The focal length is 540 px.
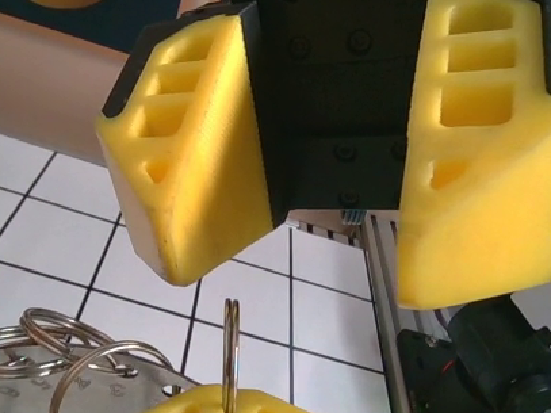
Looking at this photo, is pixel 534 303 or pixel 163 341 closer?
pixel 534 303

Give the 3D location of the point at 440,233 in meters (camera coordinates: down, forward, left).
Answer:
(0.004, 0.078, -0.023)

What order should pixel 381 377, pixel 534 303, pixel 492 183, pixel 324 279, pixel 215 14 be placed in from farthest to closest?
1. pixel 324 279
2. pixel 381 377
3. pixel 534 303
4. pixel 215 14
5. pixel 492 183

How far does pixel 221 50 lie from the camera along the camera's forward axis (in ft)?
0.382

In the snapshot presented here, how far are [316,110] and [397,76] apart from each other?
0.077ft

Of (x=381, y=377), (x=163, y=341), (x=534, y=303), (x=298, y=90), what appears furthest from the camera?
(x=381, y=377)

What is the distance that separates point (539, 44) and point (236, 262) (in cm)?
50.7

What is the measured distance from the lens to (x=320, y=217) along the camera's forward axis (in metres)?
0.746

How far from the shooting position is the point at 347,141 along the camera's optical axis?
6.05 inches

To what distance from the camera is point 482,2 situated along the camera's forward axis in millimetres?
107

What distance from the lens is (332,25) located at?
141 millimetres

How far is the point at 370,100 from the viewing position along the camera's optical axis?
149mm

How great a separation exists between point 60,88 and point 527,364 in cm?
58.9

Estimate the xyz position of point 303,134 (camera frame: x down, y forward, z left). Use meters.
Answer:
(-0.021, 0.158, -0.008)

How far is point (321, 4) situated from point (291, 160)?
4.4 cm

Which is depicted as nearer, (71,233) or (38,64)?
(71,233)

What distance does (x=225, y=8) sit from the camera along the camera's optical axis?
136 mm

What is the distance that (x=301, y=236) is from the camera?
67.1 centimetres

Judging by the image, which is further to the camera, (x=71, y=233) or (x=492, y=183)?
(x=71, y=233)

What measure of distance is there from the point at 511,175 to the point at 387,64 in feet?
0.233

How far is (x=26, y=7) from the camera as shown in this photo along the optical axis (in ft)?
1.992

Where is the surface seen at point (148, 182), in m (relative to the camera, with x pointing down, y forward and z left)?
(-0.004, 0.094, 0.023)

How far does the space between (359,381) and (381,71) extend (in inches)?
16.89
